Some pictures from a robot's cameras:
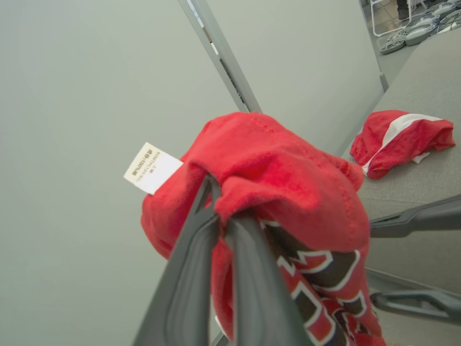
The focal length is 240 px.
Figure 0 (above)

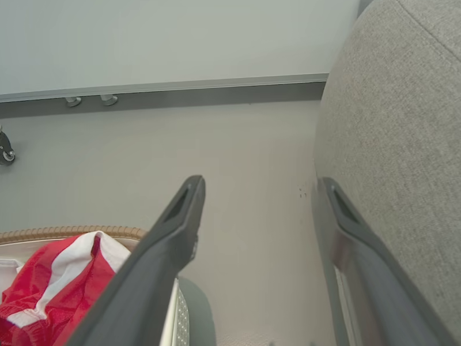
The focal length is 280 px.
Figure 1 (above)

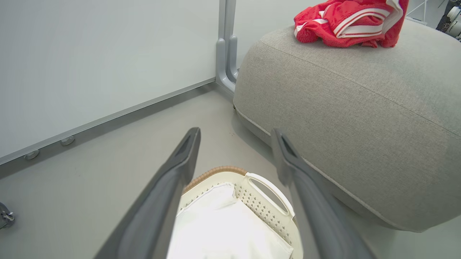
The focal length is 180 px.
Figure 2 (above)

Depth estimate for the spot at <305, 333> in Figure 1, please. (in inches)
14.6 inches.
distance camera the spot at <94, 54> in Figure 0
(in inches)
21.1 inches.
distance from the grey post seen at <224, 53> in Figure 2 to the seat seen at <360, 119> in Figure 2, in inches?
23.5 inches.
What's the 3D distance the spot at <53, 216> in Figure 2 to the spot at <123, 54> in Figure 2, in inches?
19.2 inches.
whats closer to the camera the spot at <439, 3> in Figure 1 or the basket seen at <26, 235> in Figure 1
The spot at <439, 3> in Figure 1.
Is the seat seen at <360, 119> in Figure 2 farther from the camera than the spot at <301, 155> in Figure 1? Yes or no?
No.
